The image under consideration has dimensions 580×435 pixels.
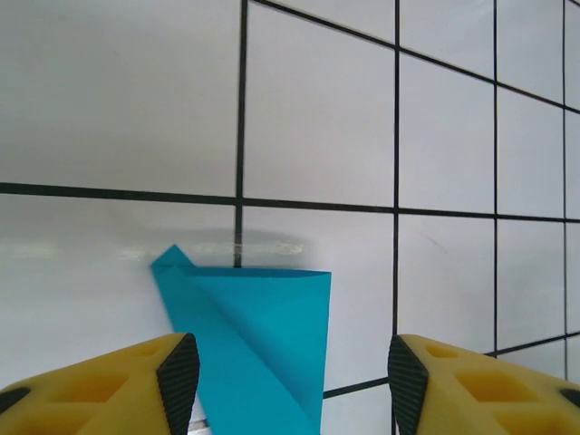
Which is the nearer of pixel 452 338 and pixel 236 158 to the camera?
pixel 236 158

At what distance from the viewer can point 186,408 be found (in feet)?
0.287

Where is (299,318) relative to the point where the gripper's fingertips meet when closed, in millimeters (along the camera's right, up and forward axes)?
(4, -12, 72)

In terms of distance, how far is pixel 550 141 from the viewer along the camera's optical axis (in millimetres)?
302

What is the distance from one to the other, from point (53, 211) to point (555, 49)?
1.285ft

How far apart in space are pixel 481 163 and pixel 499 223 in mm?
48

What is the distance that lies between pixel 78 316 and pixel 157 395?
0.287 ft

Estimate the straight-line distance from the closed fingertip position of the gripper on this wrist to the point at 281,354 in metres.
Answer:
0.074

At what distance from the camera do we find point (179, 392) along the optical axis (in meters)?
0.083

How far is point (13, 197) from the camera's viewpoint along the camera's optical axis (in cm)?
12.8

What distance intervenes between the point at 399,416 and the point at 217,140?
0.129m

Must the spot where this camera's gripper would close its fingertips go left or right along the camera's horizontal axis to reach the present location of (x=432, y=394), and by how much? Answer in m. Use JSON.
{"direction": "right", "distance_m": 0.026}

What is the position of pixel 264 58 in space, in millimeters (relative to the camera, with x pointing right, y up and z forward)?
(-12, 79, 176)

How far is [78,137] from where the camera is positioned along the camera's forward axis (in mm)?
138

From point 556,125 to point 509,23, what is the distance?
0.098 m

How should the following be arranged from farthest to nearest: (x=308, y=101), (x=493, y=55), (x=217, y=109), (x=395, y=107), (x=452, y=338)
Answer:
(x=493, y=55)
(x=452, y=338)
(x=395, y=107)
(x=308, y=101)
(x=217, y=109)

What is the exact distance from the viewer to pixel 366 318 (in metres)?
0.203

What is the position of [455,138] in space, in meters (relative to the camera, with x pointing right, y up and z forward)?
(0.114, 0.055, 0.243)

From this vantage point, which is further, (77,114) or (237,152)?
(237,152)

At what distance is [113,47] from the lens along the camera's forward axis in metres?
0.144

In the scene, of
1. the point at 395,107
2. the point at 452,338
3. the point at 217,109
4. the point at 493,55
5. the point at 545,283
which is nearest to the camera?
the point at 217,109

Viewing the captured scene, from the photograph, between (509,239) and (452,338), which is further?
(509,239)

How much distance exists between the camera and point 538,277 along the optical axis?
0.289 metres

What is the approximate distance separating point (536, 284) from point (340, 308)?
0.195 meters

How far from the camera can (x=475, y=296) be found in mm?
250

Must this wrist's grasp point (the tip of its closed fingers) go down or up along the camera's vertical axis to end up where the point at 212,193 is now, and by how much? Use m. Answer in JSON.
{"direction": "up", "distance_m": 0.046}

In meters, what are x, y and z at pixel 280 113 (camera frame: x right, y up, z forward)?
(-0.004, 0.053, 0.180)
